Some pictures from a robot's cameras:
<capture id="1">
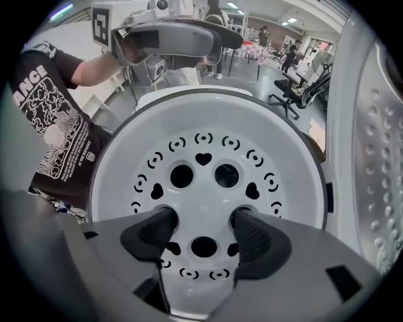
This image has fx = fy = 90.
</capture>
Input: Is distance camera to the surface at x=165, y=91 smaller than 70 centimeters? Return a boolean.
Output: true
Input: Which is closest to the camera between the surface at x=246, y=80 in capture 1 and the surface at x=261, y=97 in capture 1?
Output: That's the surface at x=261, y=97 in capture 1.
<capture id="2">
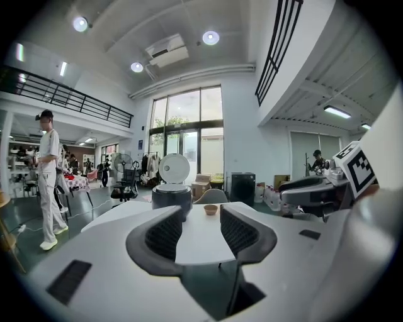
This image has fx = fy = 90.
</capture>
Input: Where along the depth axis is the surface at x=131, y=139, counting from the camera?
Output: Estimated at 469 centimeters.
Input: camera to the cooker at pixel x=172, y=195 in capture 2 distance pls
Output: Looks like 61 centimeters.
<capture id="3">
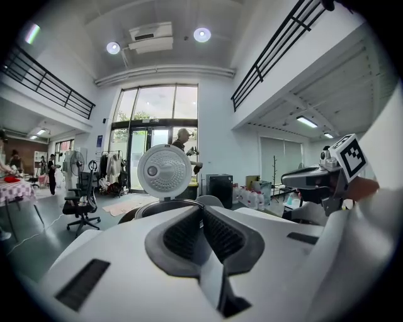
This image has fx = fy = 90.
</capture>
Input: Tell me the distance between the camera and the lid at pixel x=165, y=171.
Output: About 49 centimeters.
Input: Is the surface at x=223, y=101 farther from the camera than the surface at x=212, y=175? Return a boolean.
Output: true
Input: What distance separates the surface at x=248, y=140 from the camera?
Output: Its depth is about 365 centimeters.
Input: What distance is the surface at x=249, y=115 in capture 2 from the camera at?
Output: It's roughly 330 centimeters from the lens.
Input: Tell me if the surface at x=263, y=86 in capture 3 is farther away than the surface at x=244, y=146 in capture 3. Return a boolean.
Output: false
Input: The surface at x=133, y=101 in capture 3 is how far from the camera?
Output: The surface at x=133, y=101 in capture 3 sits about 343 centimeters away.
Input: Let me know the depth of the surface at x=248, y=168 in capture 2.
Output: About 330 centimeters.
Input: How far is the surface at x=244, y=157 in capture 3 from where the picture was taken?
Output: 360 centimeters.
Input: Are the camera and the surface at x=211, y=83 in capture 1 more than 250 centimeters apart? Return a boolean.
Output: false
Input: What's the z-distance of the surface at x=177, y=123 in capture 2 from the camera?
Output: Roughly 432 centimeters from the viewpoint.
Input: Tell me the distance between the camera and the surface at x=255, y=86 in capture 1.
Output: Around 163 centimeters.
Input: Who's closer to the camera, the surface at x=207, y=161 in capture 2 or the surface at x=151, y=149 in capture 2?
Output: The surface at x=207, y=161 in capture 2, by the look of it.
